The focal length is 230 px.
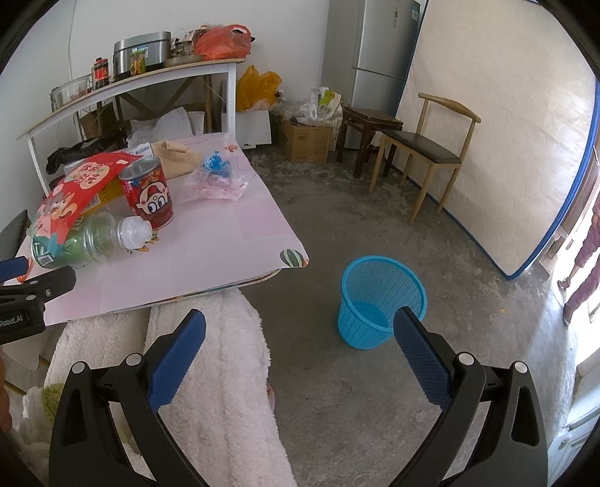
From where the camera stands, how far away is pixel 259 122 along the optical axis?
5.049ft

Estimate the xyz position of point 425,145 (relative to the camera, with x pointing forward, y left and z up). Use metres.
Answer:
(1.018, -0.686, 0.553)

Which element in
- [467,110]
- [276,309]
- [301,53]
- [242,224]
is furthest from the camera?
[301,53]

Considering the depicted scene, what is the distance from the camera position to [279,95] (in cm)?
169.1

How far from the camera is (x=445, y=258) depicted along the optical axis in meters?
0.989

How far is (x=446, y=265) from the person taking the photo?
3.134 feet

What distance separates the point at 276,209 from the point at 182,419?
0.987 feet

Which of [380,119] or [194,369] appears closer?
[194,369]

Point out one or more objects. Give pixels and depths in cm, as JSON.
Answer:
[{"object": "blue bin", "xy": [380, 299], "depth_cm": 74.0}]

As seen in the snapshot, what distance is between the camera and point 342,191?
1.325 m

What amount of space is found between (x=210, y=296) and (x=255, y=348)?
0.263 feet

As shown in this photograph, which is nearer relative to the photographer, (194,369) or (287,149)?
(194,369)

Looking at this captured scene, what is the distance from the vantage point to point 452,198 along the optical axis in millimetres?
1223

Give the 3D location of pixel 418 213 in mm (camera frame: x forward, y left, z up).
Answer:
(1260, -737, 210)

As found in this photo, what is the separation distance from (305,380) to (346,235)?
0.667 meters

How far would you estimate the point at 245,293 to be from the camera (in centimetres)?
77.9

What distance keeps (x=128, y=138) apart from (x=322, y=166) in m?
1.275

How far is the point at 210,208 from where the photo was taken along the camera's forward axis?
0.332 metres
